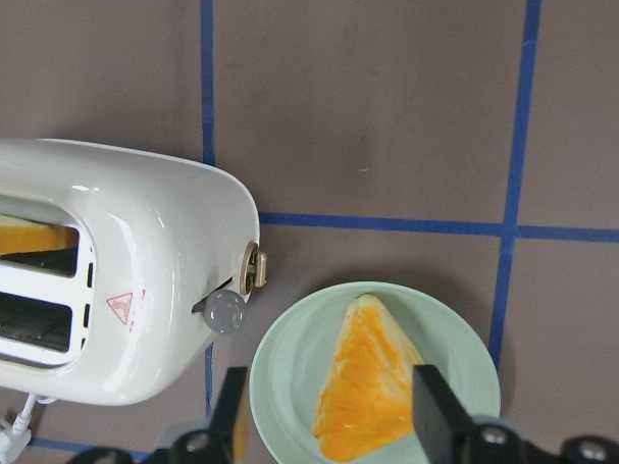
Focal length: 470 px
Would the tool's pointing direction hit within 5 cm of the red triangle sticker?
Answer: No
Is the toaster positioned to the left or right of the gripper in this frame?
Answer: left
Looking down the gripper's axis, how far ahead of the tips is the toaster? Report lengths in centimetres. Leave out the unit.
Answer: 8.3
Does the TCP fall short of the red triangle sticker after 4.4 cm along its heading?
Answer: Yes
